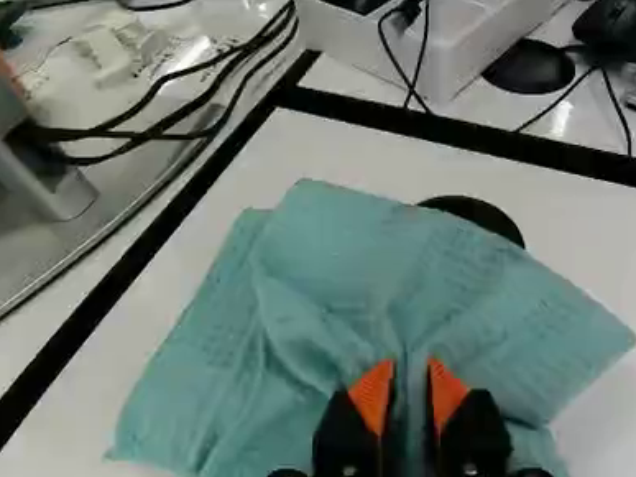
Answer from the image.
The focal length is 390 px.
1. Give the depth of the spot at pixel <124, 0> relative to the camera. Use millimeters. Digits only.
676
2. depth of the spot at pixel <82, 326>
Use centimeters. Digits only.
32.3
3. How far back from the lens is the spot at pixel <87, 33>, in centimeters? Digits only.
60.3
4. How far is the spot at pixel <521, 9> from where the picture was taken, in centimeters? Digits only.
35.4
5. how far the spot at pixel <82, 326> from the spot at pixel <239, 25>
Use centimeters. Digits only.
42.7
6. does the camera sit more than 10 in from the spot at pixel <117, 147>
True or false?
True.
